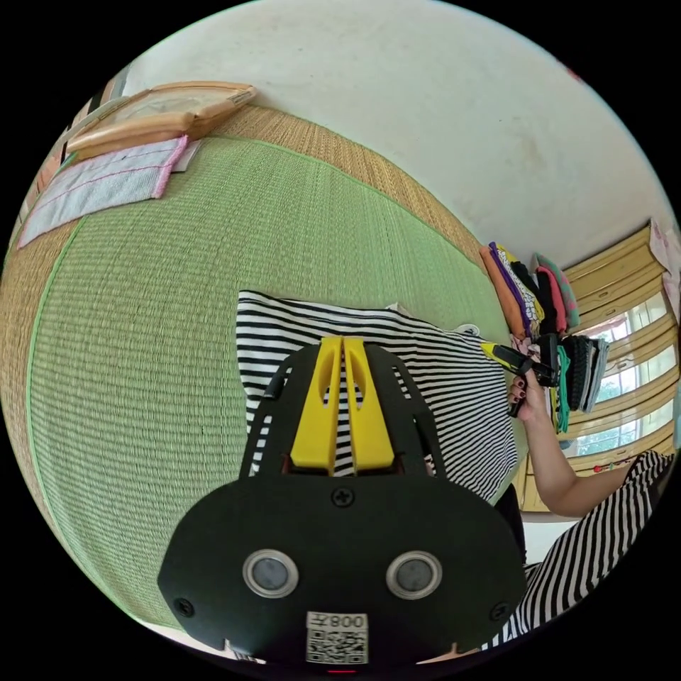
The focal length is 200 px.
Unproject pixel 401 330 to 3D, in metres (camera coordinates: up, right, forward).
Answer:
(0.023, 0.093, 0.309)

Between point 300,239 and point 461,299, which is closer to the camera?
point 300,239

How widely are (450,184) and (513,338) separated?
83.4 centimetres

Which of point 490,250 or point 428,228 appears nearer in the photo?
point 428,228

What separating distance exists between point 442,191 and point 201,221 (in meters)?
1.084

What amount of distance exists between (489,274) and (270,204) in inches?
43.95

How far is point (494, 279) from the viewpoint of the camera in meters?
0.854

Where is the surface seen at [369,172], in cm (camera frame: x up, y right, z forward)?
(54.6, 8.4, 48.7)

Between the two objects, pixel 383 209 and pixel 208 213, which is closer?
pixel 208 213

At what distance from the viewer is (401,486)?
0.049 m

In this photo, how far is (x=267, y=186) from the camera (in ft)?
0.907

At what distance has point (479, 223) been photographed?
0.908 metres

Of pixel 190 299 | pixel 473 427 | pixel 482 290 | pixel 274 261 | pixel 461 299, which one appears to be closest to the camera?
pixel 190 299

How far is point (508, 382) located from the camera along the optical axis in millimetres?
590

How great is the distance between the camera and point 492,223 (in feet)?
2.892

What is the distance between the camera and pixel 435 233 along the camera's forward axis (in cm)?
57.7

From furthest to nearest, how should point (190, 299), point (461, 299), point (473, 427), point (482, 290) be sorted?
1. point (482, 290)
2. point (461, 299)
3. point (473, 427)
4. point (190, 299)

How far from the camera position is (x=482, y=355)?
1.602 ft

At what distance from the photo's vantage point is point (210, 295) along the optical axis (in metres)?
0.202

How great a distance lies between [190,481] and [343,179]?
0.623 meters

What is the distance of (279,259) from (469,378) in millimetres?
466

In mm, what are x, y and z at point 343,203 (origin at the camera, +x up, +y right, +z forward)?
(298, 2, 360)

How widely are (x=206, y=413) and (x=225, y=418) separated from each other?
0.071 feet
